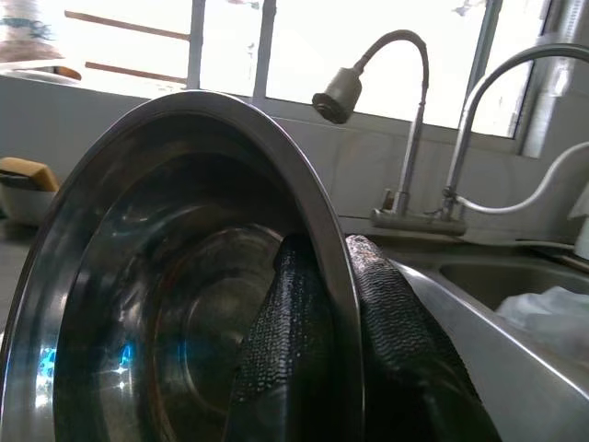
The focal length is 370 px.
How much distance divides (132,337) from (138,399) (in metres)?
0.025

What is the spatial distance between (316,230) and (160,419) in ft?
0.398

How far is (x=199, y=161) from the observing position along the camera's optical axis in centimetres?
13.6

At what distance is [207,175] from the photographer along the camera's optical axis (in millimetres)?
139

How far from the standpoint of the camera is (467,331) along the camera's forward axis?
444 mm

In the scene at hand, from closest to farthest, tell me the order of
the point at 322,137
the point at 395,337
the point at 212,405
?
the point at 395,337
the point at 212,405
the point at 322,137

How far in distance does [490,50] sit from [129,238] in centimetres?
82.1

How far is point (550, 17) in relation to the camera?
2.402ft

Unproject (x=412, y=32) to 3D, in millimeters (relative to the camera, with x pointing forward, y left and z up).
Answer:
(474, -149, 232)

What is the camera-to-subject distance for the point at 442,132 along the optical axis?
2.427ft

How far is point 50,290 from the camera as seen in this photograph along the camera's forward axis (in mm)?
152

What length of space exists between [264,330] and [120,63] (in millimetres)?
873

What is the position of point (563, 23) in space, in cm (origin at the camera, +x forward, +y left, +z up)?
(72.3, -51.9, 37.0)

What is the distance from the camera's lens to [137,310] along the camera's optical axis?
0.527 feet

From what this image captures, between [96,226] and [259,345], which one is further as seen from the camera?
[96,226]

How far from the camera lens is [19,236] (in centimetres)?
45.0

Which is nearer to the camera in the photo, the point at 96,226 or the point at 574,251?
the point at 96,226

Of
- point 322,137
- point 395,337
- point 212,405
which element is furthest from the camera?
point 322,137

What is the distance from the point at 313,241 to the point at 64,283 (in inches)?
5.20

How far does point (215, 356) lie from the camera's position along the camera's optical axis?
0.480ft

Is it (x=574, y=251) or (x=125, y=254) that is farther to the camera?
(x=574, y=251)

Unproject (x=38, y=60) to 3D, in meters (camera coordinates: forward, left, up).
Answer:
(0.689, 0.478, 0.287)

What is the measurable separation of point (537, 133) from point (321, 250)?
84.1cm
